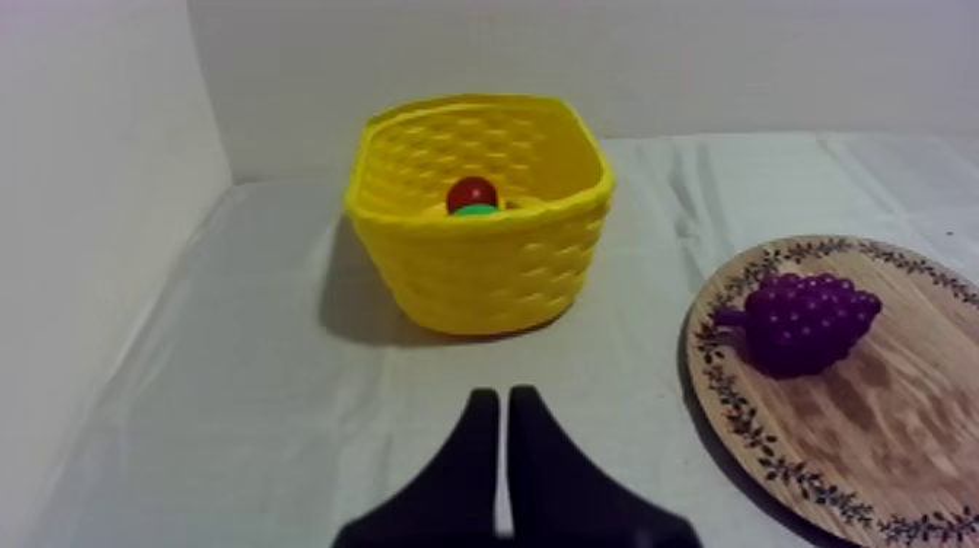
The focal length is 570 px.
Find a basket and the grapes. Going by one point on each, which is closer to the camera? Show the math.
Basket: pixel (481, 270), depth ≈ 37.9 cm
Grapes: pixel (804, 321), depth ≈ 34.1 cm
Depths: 34.1 < 37.9
Closer to the camera: grapes
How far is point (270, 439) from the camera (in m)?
0.36
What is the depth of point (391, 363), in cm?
41.1
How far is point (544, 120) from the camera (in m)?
0.53
